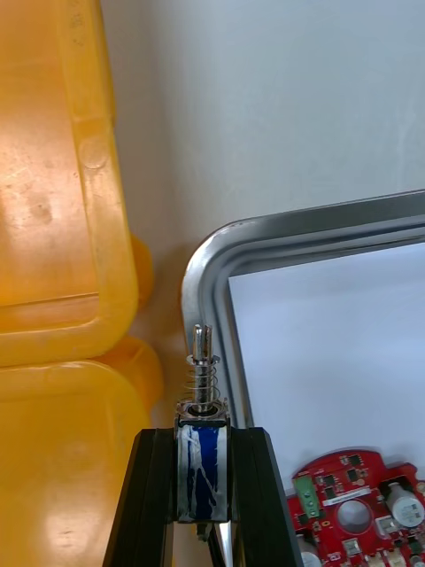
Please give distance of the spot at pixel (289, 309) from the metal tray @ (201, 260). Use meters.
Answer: 0.063
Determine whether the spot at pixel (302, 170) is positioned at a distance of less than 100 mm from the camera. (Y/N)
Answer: N
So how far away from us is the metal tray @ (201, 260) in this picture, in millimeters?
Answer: 172
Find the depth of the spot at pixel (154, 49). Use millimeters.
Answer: 195
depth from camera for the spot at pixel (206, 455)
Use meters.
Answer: 0.092
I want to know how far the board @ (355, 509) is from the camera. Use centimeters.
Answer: 20.3
